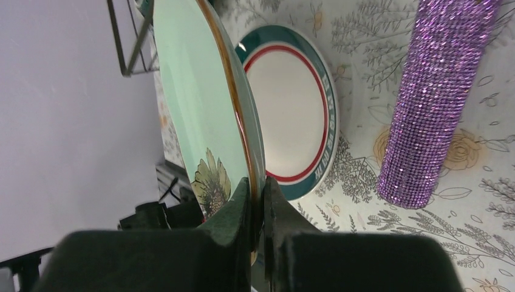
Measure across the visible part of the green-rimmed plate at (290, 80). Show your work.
Real span ≈ 17.3 cm
Opposite edges: (273, 25), (315, 187)
Span in pixels = √((315 − 273)² + (187 − 25)²) = 167 px
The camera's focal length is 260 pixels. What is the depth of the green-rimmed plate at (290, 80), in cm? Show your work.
Distance from the camera = focal length × real span ÷ span in pixels = 260 × 17.3 ÷ 167 = 26.9 cm
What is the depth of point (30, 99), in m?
0.596
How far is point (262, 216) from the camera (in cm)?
8.7
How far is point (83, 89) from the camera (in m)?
0.654
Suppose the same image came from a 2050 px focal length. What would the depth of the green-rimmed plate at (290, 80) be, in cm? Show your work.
Distance from the camera = focal length × real span ÷ span in pixels = 2050 × 17.3 ÷ 167 = 212.4 cm
